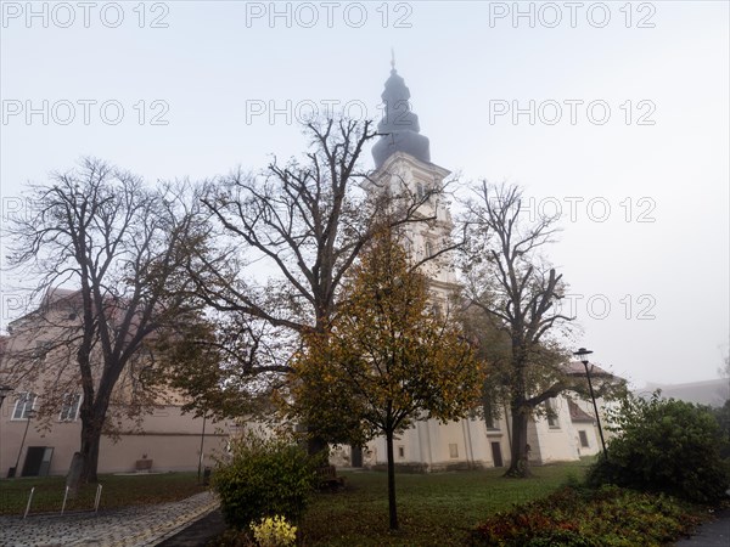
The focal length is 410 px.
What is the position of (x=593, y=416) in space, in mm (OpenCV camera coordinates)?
(26518, 16618, 47812)

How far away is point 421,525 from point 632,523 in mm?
4879

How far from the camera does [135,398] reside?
2447cm

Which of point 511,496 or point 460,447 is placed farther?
point 460,447

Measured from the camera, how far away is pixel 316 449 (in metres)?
18.2

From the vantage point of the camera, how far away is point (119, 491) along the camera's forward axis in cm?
2041

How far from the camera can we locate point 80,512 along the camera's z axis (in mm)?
14695

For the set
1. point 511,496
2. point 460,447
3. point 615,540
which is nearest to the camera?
point 615,540

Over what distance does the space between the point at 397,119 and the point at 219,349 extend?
30.8 m

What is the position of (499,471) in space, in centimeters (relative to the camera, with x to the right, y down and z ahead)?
(951, 1398, 2909)

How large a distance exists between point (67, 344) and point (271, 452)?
1839 cm

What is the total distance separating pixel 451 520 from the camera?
35.8 ft

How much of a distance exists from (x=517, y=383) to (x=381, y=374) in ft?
51.9

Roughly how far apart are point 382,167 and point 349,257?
20.0 metres

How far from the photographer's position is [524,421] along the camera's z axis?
24922mm

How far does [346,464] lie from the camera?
3853 centimetres

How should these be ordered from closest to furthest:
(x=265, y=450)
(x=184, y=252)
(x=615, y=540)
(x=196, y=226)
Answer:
1. (x=615, y=540)
2. (x=265, y=450)
3. (x=184, y=252)
4. (x=196, y=226)

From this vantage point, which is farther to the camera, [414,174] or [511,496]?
[414,174]

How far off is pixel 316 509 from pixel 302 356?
569cm

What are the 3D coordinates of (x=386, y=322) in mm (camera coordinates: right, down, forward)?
(556, 1286, 10734)

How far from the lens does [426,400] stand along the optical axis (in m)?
10.4

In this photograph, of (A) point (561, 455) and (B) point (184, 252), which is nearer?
(B) point (184, 252)

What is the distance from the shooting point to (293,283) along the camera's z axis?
21250mm
